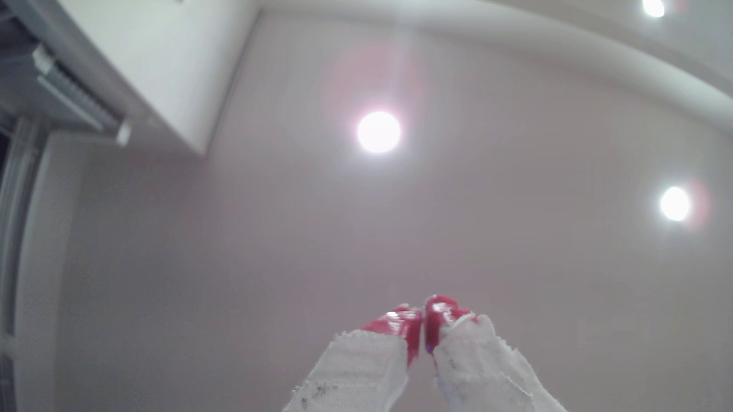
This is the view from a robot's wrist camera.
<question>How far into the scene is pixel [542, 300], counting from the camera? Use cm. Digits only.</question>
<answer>112.1</answer>
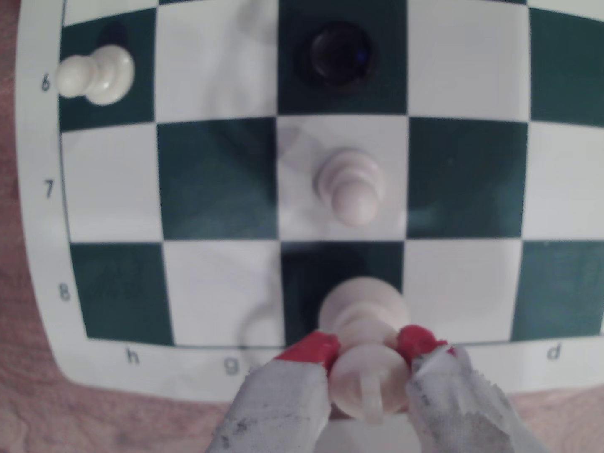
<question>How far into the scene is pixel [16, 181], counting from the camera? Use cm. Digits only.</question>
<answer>15.4</answer>
